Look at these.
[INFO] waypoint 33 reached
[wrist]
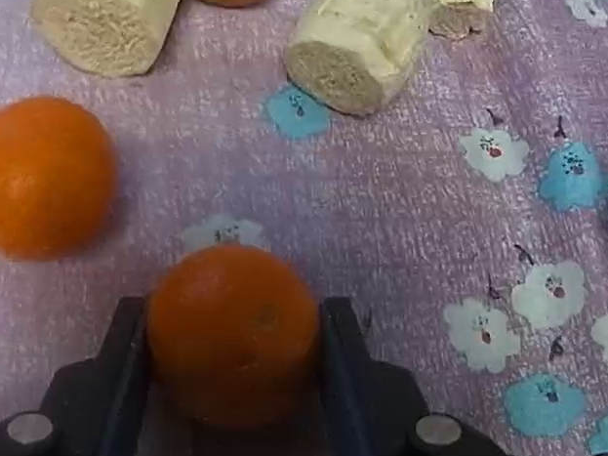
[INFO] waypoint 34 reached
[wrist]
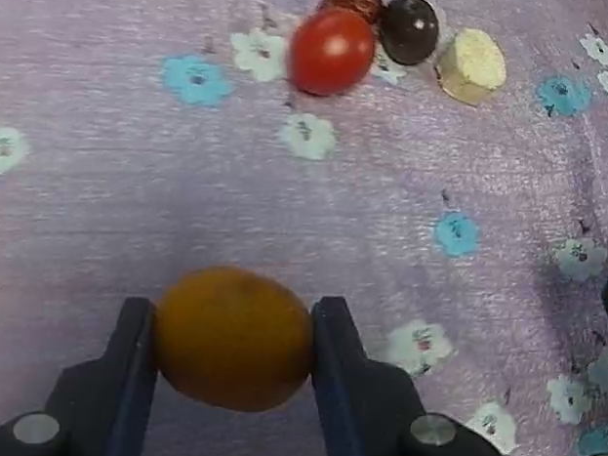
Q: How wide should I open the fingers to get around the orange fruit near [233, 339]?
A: 0.029 m
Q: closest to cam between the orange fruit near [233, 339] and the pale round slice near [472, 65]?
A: The orange fruit
